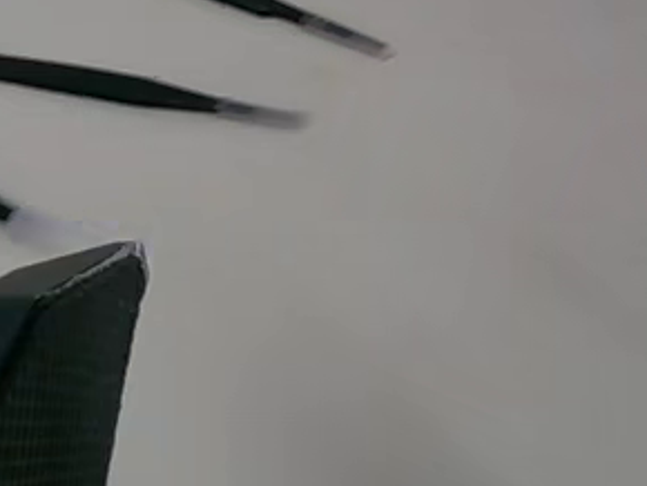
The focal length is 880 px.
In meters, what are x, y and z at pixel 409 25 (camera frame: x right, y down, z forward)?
(0.025, -0.062, 0.248)

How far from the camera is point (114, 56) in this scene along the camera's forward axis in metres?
0.241

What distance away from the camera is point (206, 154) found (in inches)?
8.54

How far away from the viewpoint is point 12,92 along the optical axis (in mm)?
231

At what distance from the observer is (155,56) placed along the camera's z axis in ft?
0.789

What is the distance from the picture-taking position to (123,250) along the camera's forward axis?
9.7cm

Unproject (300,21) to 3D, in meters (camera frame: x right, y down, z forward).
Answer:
(-0.007, -0.063, 0.247)

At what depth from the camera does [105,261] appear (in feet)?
0.302

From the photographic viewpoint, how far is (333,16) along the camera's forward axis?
25.0 centimetres

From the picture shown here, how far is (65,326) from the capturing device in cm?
7.9

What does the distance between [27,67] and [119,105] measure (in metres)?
0.029

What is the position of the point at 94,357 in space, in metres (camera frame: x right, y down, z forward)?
(-0.022, 0.011, 0.088)

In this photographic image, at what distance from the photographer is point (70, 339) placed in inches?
3.18
